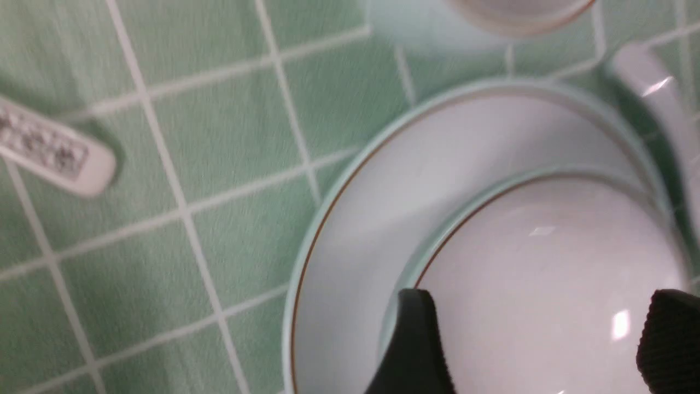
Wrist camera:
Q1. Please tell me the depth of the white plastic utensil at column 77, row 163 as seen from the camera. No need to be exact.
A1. ~145 mm

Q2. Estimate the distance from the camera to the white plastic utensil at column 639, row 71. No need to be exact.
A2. ~208 mm

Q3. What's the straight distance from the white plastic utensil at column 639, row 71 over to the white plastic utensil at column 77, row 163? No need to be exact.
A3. ~215 mm

